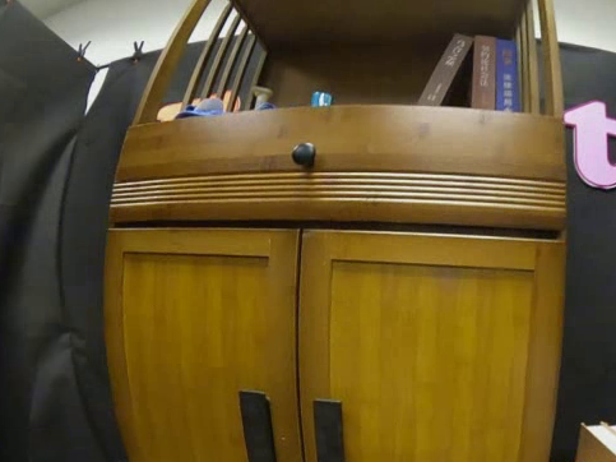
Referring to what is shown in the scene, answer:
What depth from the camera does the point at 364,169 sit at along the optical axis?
0.434m

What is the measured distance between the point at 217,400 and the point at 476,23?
2.742 ft

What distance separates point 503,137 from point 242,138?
0.941 ft

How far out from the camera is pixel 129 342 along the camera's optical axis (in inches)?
20.05

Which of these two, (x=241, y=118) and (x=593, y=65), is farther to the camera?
(x=593, y=65)

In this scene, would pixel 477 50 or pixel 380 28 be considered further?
pixel 380 28

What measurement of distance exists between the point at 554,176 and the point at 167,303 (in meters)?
0.466

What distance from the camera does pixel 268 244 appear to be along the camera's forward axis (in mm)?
458

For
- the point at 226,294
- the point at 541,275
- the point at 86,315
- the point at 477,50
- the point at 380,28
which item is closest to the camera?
the point at 541,275

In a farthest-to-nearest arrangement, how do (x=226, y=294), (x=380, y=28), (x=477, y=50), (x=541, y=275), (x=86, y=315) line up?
(x=86, y=315) > (x=380, y=28) > (x=477, y=50) > (x=226, y=294) > (x=541, y=275)

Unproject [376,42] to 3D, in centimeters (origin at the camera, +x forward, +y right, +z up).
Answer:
(83.5, 11.2, 47.2)

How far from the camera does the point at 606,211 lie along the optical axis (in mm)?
834

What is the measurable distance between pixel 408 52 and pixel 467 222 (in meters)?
0.614

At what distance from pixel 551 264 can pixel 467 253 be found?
8.8cm

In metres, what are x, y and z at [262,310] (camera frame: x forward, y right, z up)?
(0.452, -0.052, -0.094)

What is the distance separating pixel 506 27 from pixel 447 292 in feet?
2.113

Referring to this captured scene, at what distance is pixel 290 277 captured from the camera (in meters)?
0.446

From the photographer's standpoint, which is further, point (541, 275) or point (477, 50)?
point (477, 50)

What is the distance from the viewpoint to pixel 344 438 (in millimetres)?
405

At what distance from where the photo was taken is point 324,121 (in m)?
0.457

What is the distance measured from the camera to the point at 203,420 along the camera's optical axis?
463mm

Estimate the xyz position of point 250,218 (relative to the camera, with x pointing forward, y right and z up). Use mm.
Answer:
(466, -64, 17)

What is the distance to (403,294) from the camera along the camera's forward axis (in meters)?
0.407
